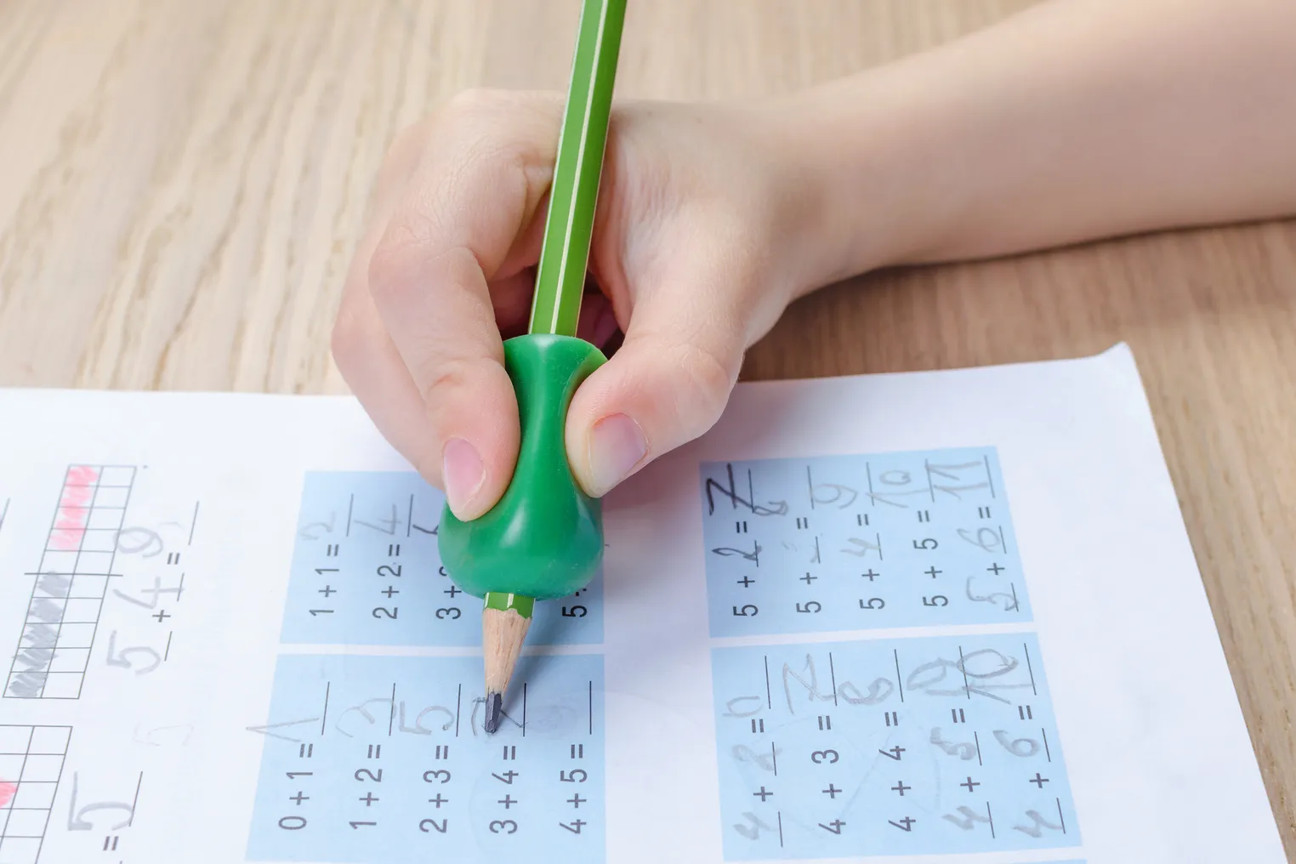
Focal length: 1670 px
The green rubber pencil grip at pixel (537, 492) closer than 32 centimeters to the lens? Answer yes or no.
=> Yes
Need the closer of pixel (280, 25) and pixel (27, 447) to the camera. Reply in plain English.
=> Closer: pixel (27, 447)
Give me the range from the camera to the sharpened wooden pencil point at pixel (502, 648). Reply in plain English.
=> It's 24.8 centimeters away.
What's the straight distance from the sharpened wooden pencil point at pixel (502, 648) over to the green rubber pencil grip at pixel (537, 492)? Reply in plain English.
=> Around 2.5 centimeters, point to point.
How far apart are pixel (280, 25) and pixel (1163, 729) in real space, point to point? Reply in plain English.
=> Roughly 23.0 centimeters.
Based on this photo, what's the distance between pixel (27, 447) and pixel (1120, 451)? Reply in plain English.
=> Roughly 18.6 centimeters.
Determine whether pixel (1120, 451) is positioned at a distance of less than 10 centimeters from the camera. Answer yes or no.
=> No
